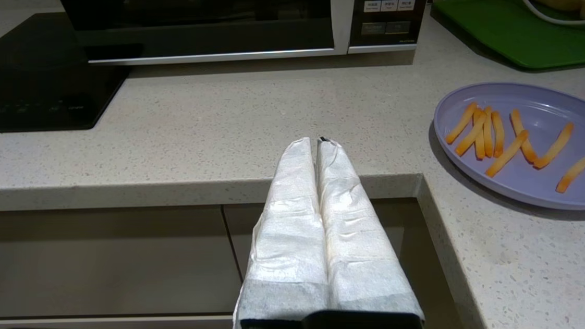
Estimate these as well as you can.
### Is the camera closer to the plate seen at 561,189 than to pixel 354,35?
Yes.

### what is distance between the plate seen at 561,189 and pixel 569,243
2.2 in.

### What's the distance to pixel 30,210 from the camera position?
15.1 in.

### What's the range from the camera to pixel 445,141?
13.0 in.

### How far back from the lens is pixel 358,150?
14.1 in.

### the depth at pixel 355,109?
16.1 in.

### depth of pixel 569,243
10.8 in.

